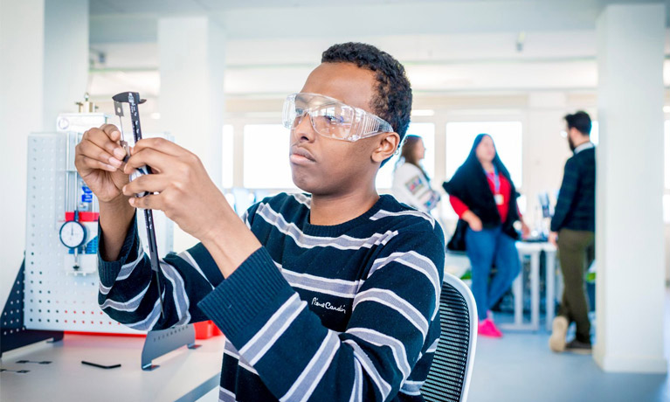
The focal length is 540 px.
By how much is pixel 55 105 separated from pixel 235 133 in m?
6.47

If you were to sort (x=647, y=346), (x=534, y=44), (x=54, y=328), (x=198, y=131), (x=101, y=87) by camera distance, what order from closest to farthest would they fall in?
1. (x=54, y=328)
2. (x=647, y=346)
3. (x=198, y=131)
4. (x=534, y=44)
5. (x=101, y=87)

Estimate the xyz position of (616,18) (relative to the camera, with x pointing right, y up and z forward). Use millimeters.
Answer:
(1916, 1241, 3699)

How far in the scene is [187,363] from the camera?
132 centimetres

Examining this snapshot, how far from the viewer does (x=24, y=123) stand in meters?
2.83

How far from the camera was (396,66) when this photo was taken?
1045mm

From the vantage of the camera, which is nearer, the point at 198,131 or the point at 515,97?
the point at 198,131

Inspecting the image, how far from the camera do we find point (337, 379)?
68cm

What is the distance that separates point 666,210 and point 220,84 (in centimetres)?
704

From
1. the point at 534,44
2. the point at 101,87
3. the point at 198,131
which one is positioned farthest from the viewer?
the point at 101,87

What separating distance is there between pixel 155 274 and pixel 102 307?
0.35 feet

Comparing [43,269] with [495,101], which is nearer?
[43,269]

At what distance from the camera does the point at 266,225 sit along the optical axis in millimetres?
1150

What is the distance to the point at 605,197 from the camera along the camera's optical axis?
3684 millimetres

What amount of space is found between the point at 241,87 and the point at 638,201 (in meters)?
5.98

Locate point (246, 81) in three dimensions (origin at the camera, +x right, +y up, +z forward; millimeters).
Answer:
(-1260, 1702, 7754)

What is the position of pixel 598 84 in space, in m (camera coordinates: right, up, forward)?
(1.93, 0.85, 3.97)

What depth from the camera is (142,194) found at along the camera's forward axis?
71 centimetres

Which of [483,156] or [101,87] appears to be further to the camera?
[101,87]

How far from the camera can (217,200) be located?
2.15ft

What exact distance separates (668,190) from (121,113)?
893cm

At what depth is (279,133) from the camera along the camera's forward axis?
9.38m

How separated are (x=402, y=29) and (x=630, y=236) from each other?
7.80 ft
